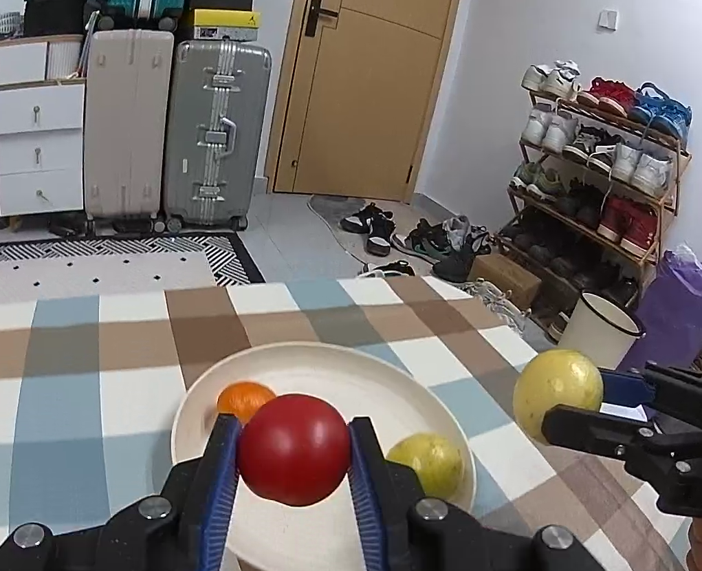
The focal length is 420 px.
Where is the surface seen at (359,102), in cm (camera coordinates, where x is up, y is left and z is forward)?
(111.3, -7.5, 241.1)

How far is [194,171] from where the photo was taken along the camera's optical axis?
1.591m

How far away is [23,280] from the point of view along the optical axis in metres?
1.163

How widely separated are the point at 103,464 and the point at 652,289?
1794mm

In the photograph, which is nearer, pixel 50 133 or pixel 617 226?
pixel 50 133

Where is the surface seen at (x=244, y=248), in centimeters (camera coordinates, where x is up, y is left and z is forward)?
(15.6, 43.7, 170.8)

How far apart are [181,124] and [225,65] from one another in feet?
0.950

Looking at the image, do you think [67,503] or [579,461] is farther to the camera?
[579,461]

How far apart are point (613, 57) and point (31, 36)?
8.391 feet

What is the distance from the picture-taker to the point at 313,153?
2466 mm

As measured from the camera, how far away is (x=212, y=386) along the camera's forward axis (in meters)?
0.319

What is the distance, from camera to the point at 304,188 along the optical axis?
2566mm

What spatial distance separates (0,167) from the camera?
48.61 inches

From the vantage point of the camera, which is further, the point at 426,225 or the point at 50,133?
the point at 426,225

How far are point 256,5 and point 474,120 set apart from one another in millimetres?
1467

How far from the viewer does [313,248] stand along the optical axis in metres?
1.878

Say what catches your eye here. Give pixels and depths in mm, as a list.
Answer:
- plate [304,547]: 240 mm

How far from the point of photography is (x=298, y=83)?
7.191 ft
